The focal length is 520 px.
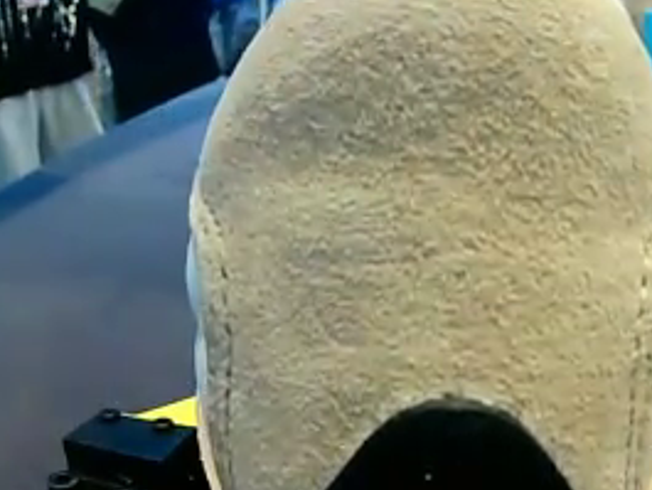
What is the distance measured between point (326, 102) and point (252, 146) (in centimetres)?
1.3

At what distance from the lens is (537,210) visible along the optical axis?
6.3 cm

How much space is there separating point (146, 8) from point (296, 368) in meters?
2.079

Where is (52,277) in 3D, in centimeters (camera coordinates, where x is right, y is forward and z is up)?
(-15.1, 25.6, -2.0)

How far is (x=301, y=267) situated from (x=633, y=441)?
54 millimetres

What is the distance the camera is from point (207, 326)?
76 millimetres

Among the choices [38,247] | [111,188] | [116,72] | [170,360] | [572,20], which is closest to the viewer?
[572,20]

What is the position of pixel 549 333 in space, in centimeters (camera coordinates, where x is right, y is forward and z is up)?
(2.8, 6.2, -1.2)

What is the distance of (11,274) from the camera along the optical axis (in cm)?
25.7

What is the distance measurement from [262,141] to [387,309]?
29mm

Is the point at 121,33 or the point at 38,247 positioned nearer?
the point at 38,247

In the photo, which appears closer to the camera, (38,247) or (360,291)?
(360,291)

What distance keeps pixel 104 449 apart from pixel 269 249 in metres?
0.048

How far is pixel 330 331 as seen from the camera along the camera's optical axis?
67 mm

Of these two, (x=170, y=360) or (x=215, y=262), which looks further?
(x=170, y=360)

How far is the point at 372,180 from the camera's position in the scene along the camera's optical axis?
6.7cm

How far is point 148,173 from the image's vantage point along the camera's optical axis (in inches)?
15.92

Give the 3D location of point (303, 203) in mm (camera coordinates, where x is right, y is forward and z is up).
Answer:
(-3, 69, 6)

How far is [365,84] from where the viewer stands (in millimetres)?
65

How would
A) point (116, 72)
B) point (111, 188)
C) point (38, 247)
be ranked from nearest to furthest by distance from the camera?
point (38, 247)
point (111, 188)
point (116, 72)

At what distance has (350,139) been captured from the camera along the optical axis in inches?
2.64

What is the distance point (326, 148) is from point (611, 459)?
0.060 m

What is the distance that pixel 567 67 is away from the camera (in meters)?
0.060
